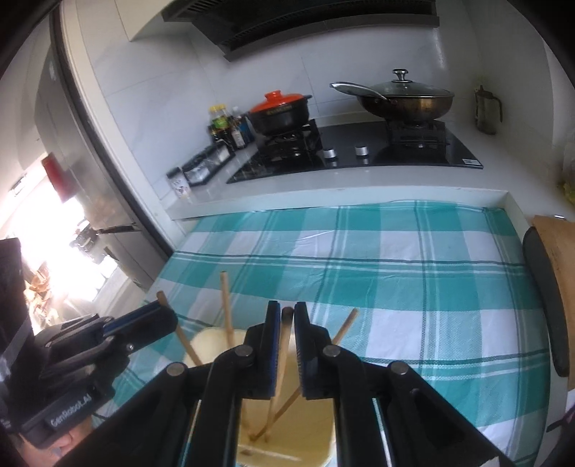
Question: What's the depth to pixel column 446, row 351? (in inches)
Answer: 8.3

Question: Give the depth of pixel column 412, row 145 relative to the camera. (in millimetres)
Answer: 494

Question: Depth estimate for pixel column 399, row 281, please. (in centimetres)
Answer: 31.4

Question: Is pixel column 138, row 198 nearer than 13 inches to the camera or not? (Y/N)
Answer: N.

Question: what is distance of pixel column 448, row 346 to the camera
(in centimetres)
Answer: 21.3

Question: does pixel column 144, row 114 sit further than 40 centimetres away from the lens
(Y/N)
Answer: Y.

